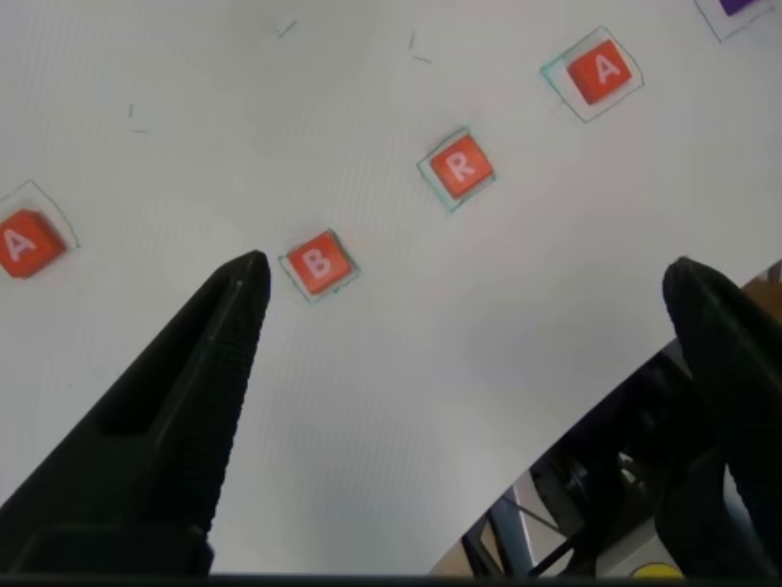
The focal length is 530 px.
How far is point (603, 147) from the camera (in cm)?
36.1
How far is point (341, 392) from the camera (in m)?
0.34
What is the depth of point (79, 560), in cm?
6.1
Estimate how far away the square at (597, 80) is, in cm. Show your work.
True span ≈ 4.9 cm
Edges: (573, 46), (615, 105)
Apparent span = sqrt((615 - 573)^2 + (105 - 46)^2) = 72 px
Depth = focal length * true span / apparent span = 530 * 4.9 / 72 = 36.1 cm
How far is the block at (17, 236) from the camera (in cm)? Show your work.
True span ≈ 3.4 cm
Edges: (5, 219), (41, 267)
Apparent span = sqrt((41 - 5)^2 + (267 - 219)^2) = 60 px
Depth = focal length * true span / apparent span = 530 * 3.4 / 60 = 30.0 cm
